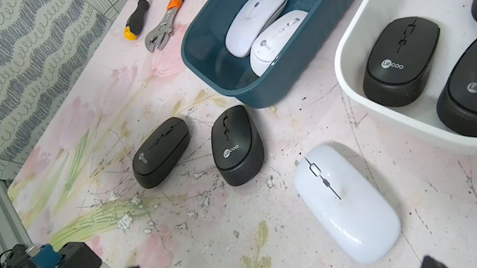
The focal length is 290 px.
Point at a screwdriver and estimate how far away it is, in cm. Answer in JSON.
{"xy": [136, 19], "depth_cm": 56.1}
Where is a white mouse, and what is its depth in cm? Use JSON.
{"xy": [356, 215], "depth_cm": 25.0}
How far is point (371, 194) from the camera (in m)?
0.25
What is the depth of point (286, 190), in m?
0.32
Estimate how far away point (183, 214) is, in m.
0.36
